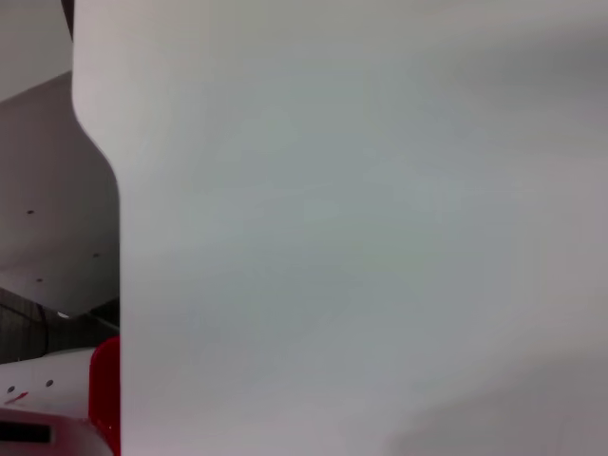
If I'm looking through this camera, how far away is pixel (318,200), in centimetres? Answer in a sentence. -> Pixel (318,200) sits 24.2 cm from the camera.
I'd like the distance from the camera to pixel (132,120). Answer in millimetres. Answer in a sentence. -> In this image, the depth of pixel (132,120) is roughly 276 mm.
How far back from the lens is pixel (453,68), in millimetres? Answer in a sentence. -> Along the camera's viewing axis, pixel (453,68) is 251 mm out.
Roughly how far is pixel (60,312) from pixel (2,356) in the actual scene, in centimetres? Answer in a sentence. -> A string stretched from pixel (60,312) to pixel (2,356) would measure 21.0 cm.
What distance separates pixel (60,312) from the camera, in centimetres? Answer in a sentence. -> Pixel (60,312) appears at a camera distance of 104.2 cm.
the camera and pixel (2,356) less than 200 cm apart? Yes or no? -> Yes.
